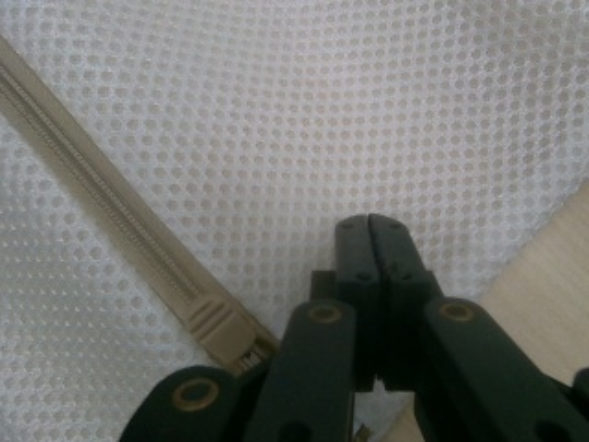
### pixel 440,310 vs pixel 571,266, which is further away
Pixel 571,266 is deeper.

### Compute the depth of pixel 43,161 in camera coordinates. Use metres.
Around 0.103m.

### Straight-line distance, pixel 59,244 to pixel 352,107? Use metres.
Somewhere around 0.078m.

### hey which is further back, pixel 418,380 or pixel 352,107
The farther one is pixel 352,107.

### In this image, which is closer: pixel 59,244 or pixel 361,306?
It's pixel 361,306.

### From pixel 43,161, how far is pixel 361,306? Use metres.
Somewhere around 0.085m.

